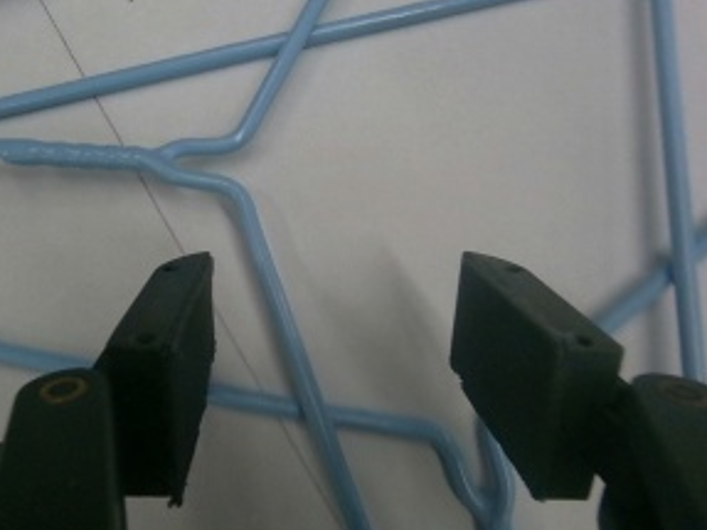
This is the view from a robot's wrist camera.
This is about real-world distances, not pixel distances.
- the spot at pixel (x=107, y=173) to the spot at pixel (x=97, y=272) dist: 24 mm
- the spot at pixel (x=107, y=173) distance from viewpoint: 124 mm
- 3D dist the spot at pixel (x=407, y=252) to the spot at pixel (x=208, y=80): 65 mm
